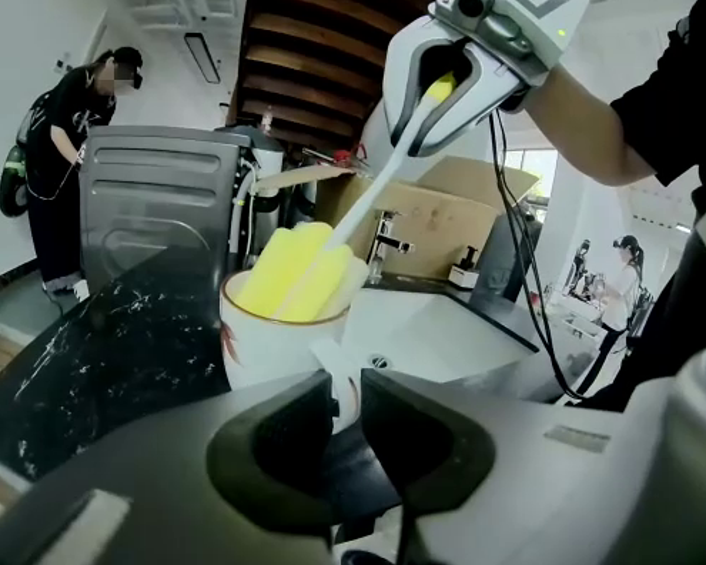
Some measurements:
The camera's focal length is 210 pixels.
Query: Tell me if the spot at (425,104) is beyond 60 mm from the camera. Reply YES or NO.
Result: YES
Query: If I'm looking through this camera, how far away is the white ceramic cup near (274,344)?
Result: 103 mm
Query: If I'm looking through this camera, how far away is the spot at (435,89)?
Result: 119 mm
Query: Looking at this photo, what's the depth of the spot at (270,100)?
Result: 1594 mm
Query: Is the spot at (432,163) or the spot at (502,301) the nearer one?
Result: the spot at (502,301)
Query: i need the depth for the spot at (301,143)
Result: 2078 mm
